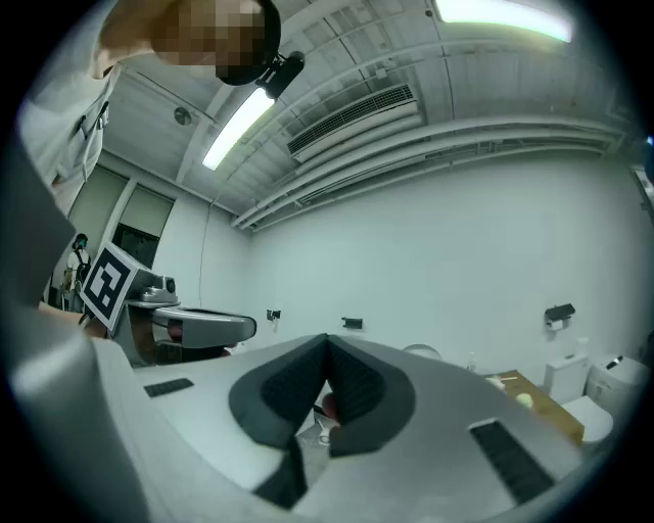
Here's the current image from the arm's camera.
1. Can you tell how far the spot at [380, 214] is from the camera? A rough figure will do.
153 cm
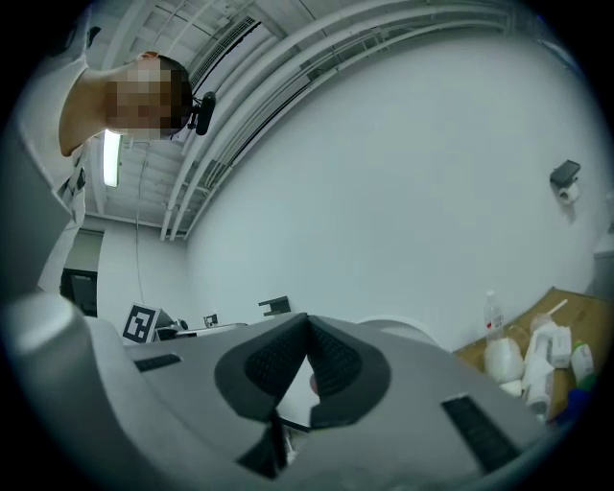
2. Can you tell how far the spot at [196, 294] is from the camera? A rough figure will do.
180 cm
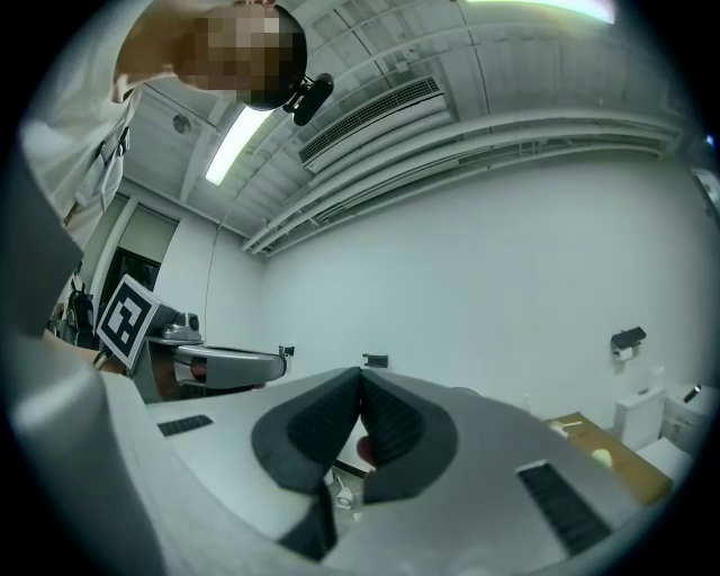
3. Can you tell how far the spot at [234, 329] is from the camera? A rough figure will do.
223 cm
